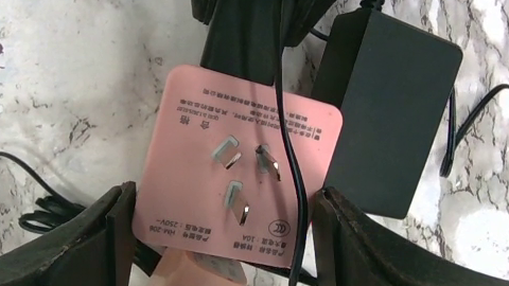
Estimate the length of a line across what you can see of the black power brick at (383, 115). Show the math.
Real size ≈ 5.0 cm
Edge pixels: (311, 90), (435, 133)
Apparent size = √((435 - 311)² + (133 - 90)²) = 131 px
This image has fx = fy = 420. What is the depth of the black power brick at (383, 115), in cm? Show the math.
Depth = focal length · real size / apparent size = 420 · 5.0 / 131 = 16.0 cm
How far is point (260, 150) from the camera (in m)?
0.13
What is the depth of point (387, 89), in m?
0.15
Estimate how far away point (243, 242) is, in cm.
14.2
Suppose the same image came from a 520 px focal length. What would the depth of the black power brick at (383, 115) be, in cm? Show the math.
Depth = focal length · real size / apparent size = 520 · 5.0 / 131 = 19.8 cm
